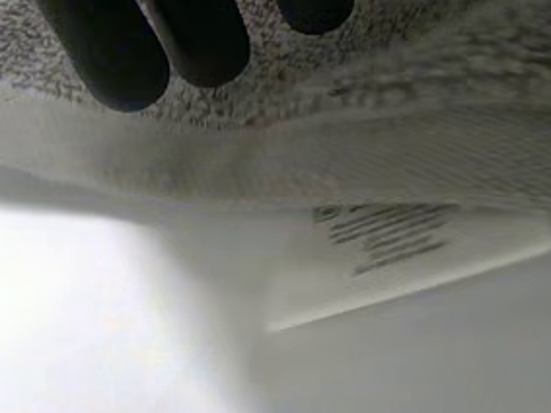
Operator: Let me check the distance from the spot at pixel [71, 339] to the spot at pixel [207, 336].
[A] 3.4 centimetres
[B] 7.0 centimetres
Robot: [A]
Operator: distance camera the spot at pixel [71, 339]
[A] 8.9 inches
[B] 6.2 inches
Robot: [B]
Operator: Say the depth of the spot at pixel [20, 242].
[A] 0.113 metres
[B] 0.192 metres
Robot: [B]
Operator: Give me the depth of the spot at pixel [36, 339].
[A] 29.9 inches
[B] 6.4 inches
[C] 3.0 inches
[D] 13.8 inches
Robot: [B]
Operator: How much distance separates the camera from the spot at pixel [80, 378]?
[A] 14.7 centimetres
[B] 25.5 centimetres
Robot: [A]
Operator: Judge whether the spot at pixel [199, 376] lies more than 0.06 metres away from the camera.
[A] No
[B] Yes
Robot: [B]
